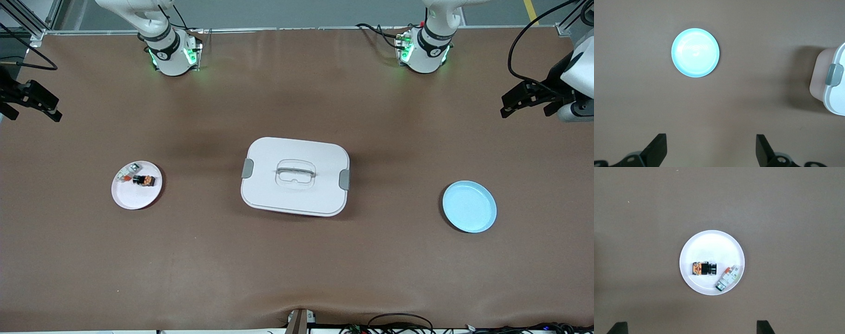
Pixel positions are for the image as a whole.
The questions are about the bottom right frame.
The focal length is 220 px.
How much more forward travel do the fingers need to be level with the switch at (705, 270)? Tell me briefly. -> Approx. 43.6 cm.
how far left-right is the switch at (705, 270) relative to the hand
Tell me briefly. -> Maybe 1.2 cm right.
